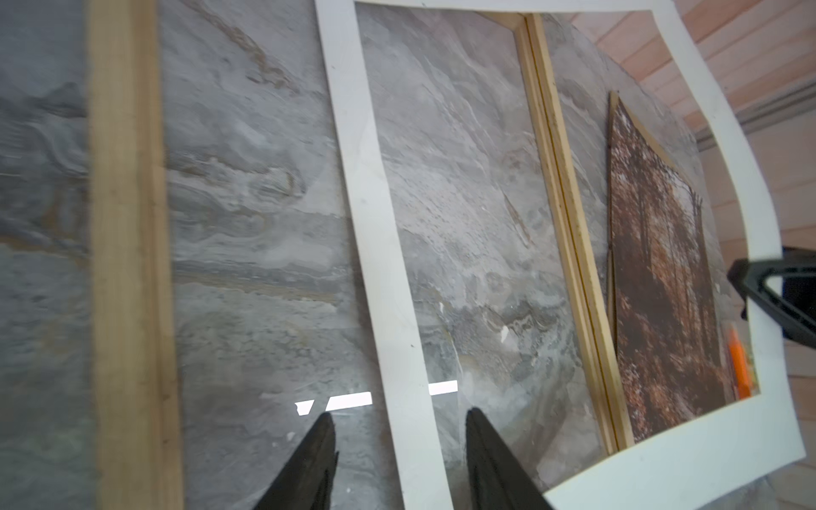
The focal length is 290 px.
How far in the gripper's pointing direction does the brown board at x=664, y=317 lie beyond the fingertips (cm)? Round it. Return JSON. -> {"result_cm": 23}
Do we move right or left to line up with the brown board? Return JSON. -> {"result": "right"}
